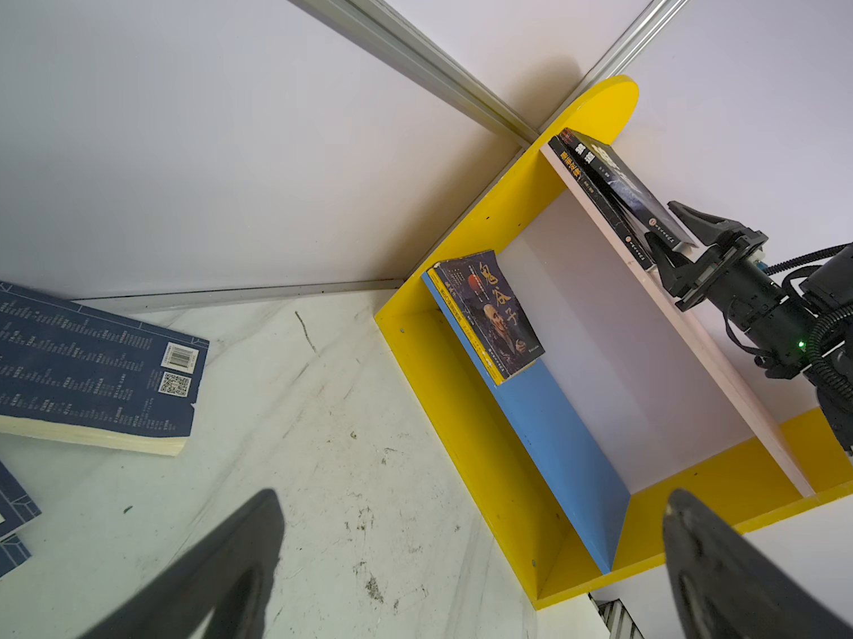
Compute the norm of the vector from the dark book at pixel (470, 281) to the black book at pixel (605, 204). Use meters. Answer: It comes to 0.261 meters.
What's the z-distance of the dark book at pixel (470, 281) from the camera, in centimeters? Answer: It's 65.8 centimeters away.
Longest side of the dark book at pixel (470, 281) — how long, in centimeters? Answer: About 20.9 centimeters, I think.
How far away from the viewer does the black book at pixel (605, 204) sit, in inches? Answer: Looks like 19.2 inches.
